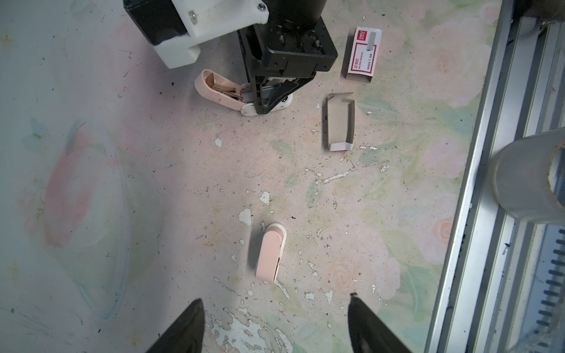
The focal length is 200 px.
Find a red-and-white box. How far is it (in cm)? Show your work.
Position in the image: (367, 36)
Endpoints: (351, 51), (376, 56)
Size in pixels = sqrt((376 - 351)^2 + (56 - 51)^2) = 25 px
Physical size ≈ 3.0 cm
Distance = focal length * physical size / size in pixels = 200 * 3.0 / 25 = 24.0 cm
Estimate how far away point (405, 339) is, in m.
0.243
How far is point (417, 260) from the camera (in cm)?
24.1
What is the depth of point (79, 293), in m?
0.291
